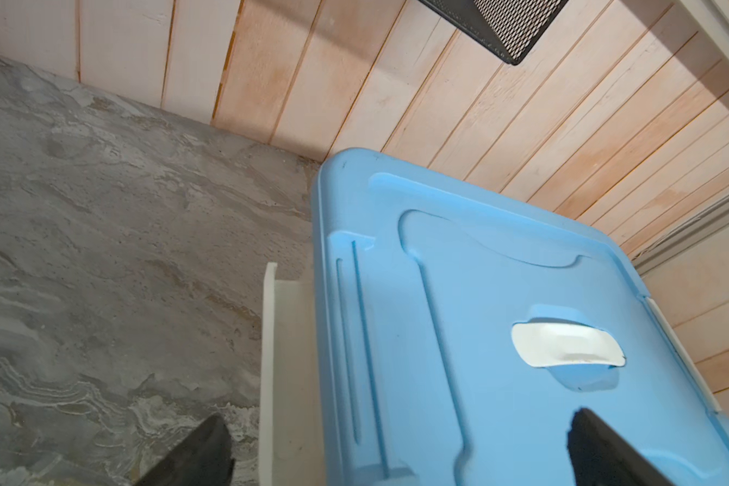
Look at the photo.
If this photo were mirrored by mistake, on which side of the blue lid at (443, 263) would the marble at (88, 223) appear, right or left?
right
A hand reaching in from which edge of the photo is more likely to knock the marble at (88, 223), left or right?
left
